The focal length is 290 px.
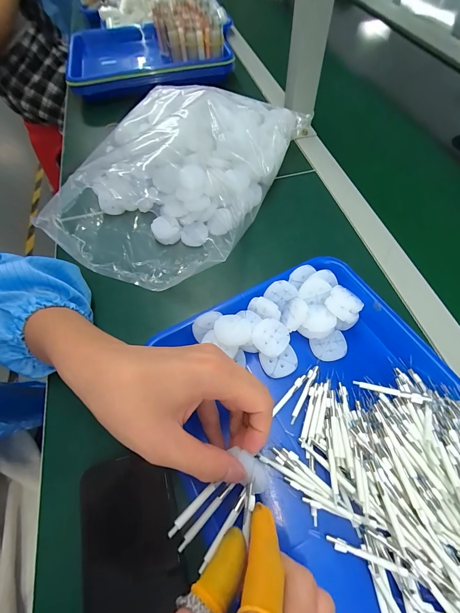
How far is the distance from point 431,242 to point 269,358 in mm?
625

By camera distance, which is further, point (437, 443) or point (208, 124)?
point (208, 124)

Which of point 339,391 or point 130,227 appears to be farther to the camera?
point 130,227

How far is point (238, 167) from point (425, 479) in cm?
37.6

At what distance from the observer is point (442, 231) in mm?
661

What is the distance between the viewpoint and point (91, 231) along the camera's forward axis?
15.94 inches

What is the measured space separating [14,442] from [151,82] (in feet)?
2.099

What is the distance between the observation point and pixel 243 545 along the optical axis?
0.171m

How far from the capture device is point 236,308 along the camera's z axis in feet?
0.986

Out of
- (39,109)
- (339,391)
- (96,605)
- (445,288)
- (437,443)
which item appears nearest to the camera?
(437,443)

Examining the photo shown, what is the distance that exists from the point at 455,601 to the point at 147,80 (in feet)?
2.585

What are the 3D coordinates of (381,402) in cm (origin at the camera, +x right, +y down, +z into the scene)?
(12.7, 8.1, 24.6)

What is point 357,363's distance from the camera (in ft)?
0.954

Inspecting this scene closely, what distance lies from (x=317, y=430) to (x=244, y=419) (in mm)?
66

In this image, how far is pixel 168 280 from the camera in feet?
1.138

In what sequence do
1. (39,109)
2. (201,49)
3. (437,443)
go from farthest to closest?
(39,109) > (201,49) > (437,443)

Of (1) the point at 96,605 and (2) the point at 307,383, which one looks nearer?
(2) the point at 307,383

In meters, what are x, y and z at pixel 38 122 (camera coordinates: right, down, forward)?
(-0.669, -0.643, 1.024)

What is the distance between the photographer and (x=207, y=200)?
1.232 ft

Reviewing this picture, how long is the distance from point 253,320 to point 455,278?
0.623 metres

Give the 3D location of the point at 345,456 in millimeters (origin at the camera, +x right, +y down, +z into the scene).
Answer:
(90, 117, 228)

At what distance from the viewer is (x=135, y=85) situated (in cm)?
56.4

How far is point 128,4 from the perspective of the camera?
0.788 metres
